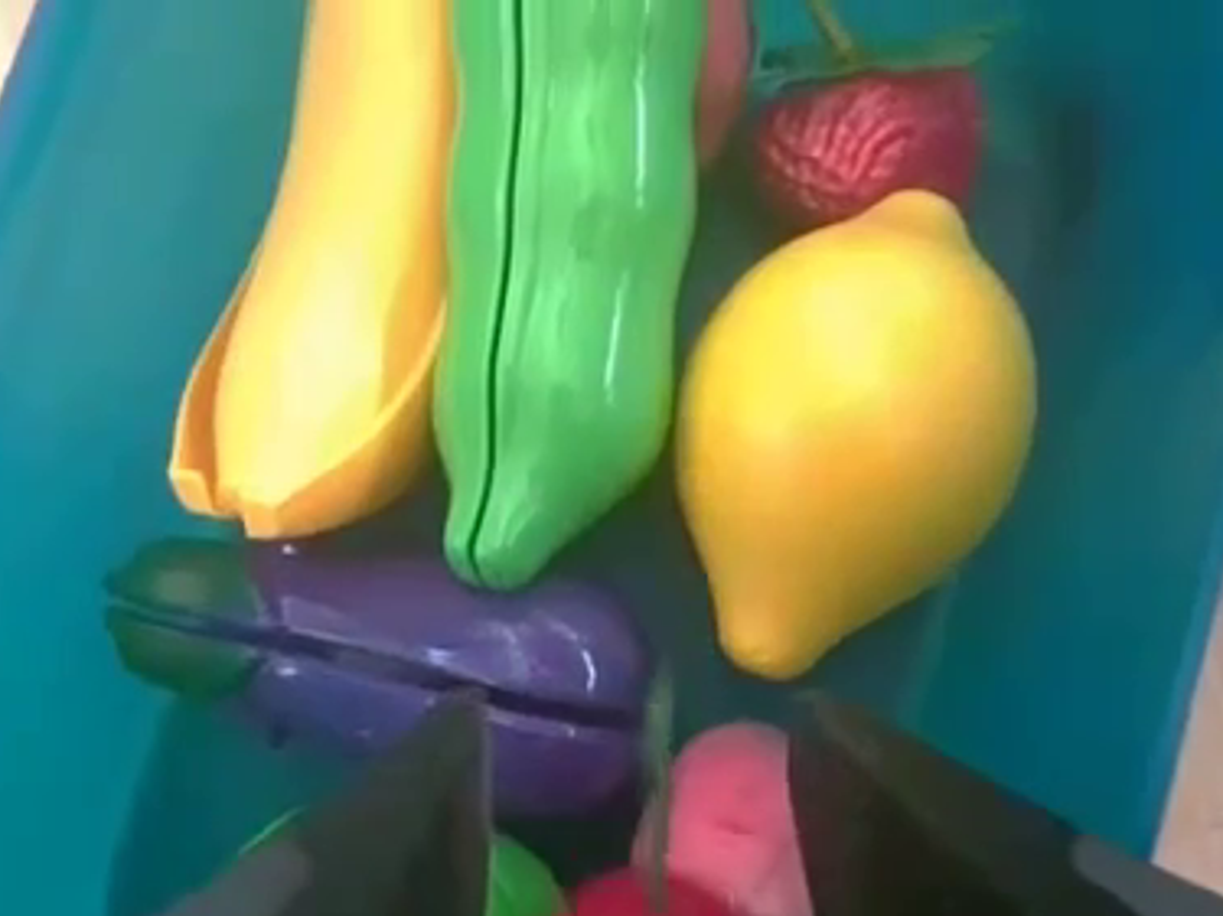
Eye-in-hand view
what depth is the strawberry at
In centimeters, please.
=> ~13.7 centimetres
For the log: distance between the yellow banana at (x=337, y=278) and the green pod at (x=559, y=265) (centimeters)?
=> ~2.7 centimetres
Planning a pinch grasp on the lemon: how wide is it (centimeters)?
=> ~4.7 centimetres
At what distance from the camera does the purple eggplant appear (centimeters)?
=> ~13.0 centimetres
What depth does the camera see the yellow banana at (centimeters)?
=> ~13.0 centimetres
